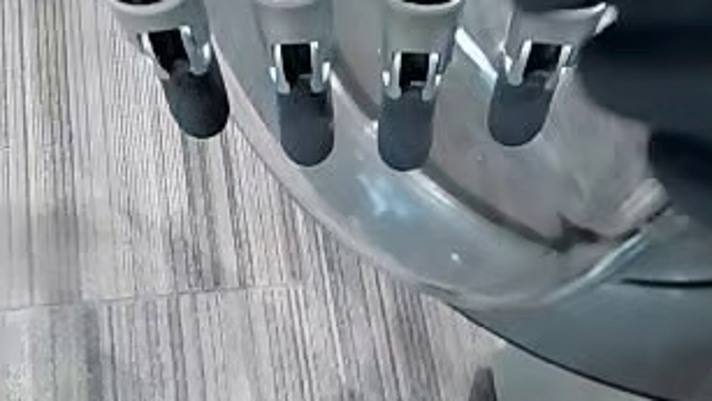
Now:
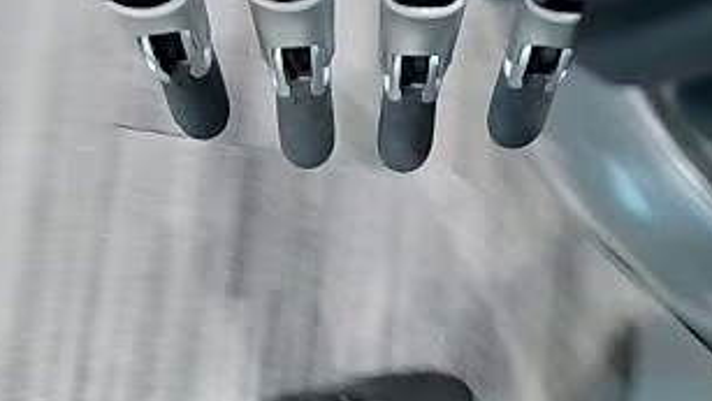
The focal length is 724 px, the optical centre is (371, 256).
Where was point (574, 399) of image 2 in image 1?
out of view
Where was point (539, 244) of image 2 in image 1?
[382, 320]
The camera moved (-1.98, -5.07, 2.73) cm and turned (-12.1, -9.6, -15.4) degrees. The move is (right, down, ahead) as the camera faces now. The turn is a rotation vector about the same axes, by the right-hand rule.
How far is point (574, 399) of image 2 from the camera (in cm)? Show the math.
Match in image 1: out of view, so can't triangulate
Depth by eye ≈ 59.1 cm
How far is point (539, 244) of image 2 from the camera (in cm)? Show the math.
Match in image 1: (382, 320)
Lens distortion: small
Corrected for the turn = (382, 320) rotated by (12.1, 9.6, 15.4) degrees = (507, 185)
Disparity in y = 185 - 244 = -59 px
Pixels from centre = 185 - 256 = -71 px
Depth = (focal length × move down - pixels from centre × move ahead) / disparity = (724 × (-5.07) - (-71) × 2.73) / (-59) = (-3670.68 - (-193.83)) / (-59) = -3476.85 / (-59) = 58.9 cm
